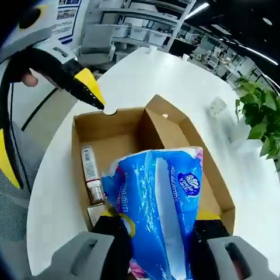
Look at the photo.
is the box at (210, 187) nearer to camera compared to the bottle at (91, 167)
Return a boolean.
false

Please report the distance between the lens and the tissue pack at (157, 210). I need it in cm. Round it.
6

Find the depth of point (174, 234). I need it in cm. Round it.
6

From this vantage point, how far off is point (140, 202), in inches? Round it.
3

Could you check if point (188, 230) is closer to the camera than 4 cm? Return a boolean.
false

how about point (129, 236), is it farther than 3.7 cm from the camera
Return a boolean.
true

